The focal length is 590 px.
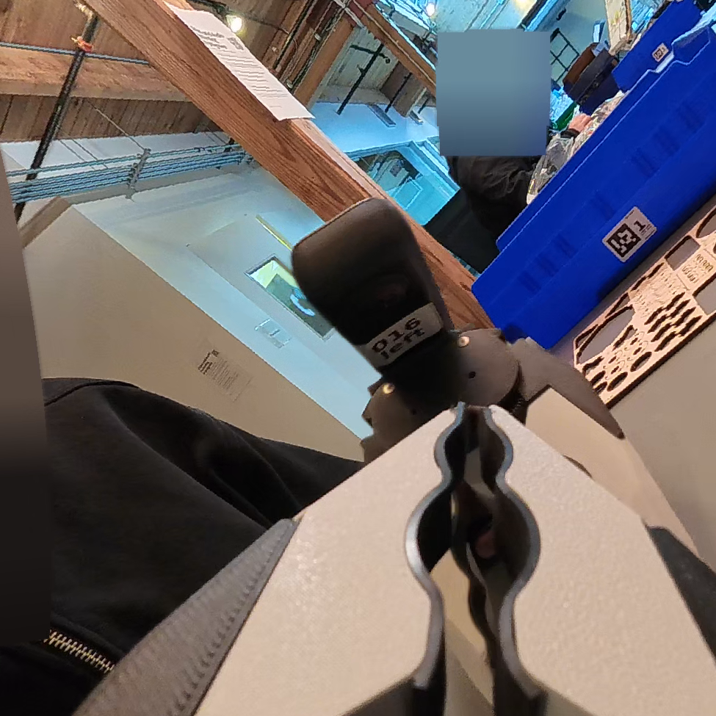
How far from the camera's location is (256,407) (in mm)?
4421

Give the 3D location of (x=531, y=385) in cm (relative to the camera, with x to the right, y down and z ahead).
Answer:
(7.6, 1.3, 24.5)

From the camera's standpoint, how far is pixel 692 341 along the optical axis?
0.325 metres

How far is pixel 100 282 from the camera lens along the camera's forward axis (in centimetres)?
426.0

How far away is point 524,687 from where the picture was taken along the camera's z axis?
0.203 ft

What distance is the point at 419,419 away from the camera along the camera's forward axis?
0.260 metres

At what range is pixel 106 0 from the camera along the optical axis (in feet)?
7.144

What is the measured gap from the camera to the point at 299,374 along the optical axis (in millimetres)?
4648

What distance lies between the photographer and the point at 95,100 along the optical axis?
196.91 inches

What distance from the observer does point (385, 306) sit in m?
0.241

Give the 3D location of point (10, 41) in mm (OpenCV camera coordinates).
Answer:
(-1859, -1693, 4197)

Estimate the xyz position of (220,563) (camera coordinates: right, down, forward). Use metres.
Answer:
(-0.082, 0.133, 0.378)
